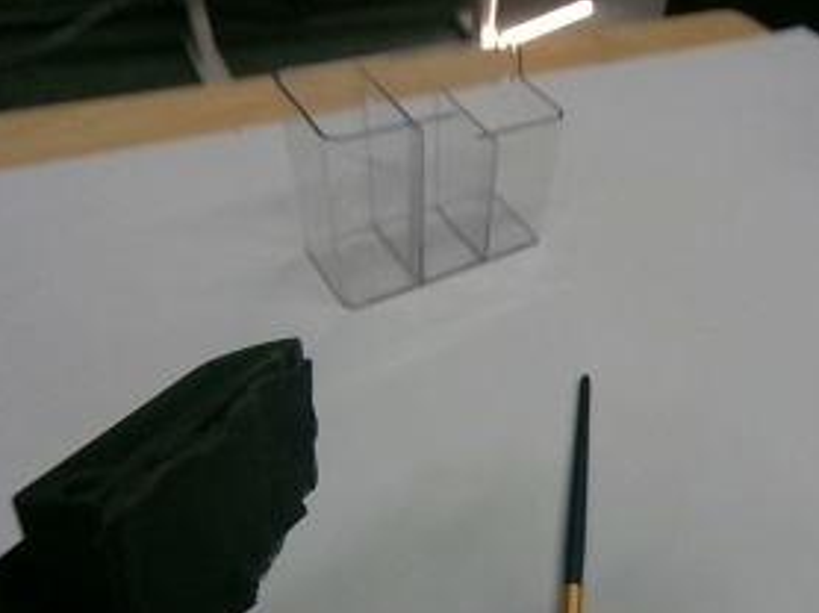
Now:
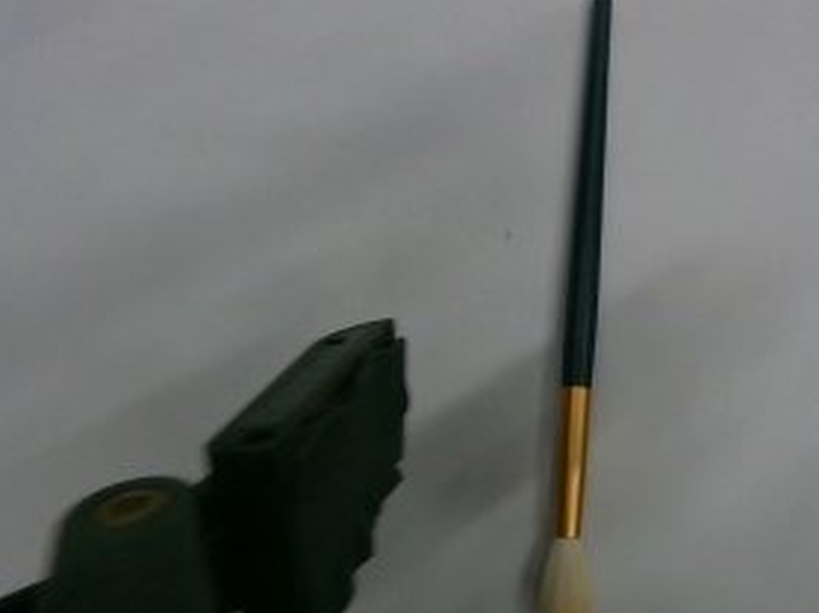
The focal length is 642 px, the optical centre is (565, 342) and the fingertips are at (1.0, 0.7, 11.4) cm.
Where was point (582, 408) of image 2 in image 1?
[576, 600]
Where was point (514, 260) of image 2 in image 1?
[534, 518]
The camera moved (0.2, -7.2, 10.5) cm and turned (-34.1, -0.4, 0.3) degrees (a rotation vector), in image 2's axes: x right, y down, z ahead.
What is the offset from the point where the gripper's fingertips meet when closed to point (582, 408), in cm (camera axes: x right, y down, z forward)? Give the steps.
Match in image 1: (576, 600)
Lens distortion: small
Corrected for the turn = (576, 600) rotated by (34.1, 0.4, -0.3) degrees = (580, 203)
Disparity in y = 203 - 408 = -205 px
Pixels from centre = 203 - 342 = -139 px
Depth = (focal length × move down - pixels from centre × move ahead) / disparity = (642 × (-7.2) - (-139) × 10.5) / (-205) = (-4622.4 - (-1459.5)) / (-205) = -3162.9 / (-205) = 15.4 cm
Right of the camera = (x - centre x) × depth / focal length = (582 - 565) × 15.4 / 642 = 0.4 cm
Down from the camera = (y - centre y) × depth / focal length = (408 - 342) × 15.4 / 642 = 1.6 cm
Offset = (right, down, depth) - fingertips = (0.4, 1.6, 15.4) - (1.0, 0.7, 11.4) = (-0.6, 0.9, 4.0) cm
Between the fingers? no
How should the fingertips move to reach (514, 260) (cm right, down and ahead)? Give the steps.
Match in image 1: (534, 518)
Lens distortion: small
Corrected for the turn = (534, 518) rotated by (34.1, 0.4, -0.3) degrees = (538, 124)
Disparity in y = 124 - 260 = -136 px
Pixels from centre = 124 - 342 = -218 px
Depth = (focal length × move down - pixels from centre × move ahead) / disparity = (642 × (-7.2) - (-218) × 10.5) / (-136) = (-4622.4 - (-2289)) / (-136) = -2333.4 / (-136) = 17.2 cm
Right of the camera = (x - centre x) × depth / focal length = (514 - 565) × 17.2 / 642 = -1.4 cm
Down from the camera = (y - centre y) × depth / focal length = (260 - 342) × 17.2 / 642 = -2.2 cm
Offset = (right, down, depth) - fingertips = (-1.4, -2.2, 17.2) - (1.0, 0.7, 11.4) = (-2.4, -2.9, 5.8) cm
Between the fingers? no
